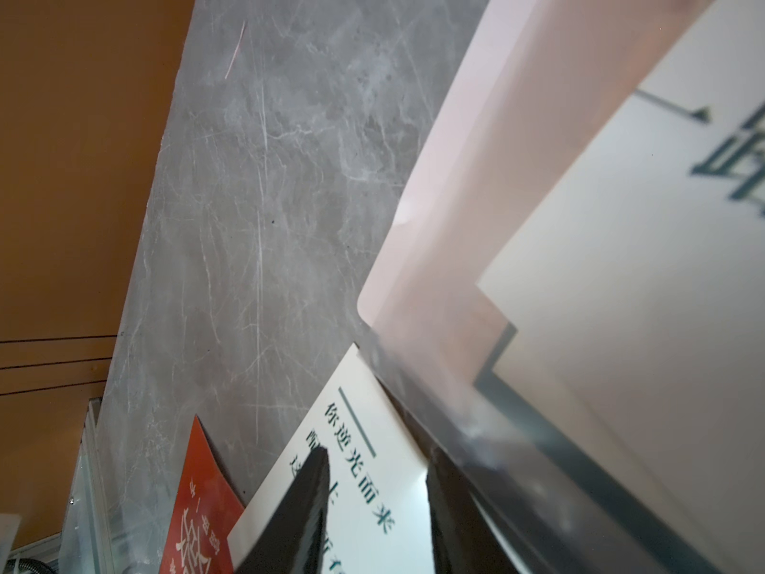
State the distance between the gripper fingertips and the red card. No need to be exact.
Answer:
16 cm
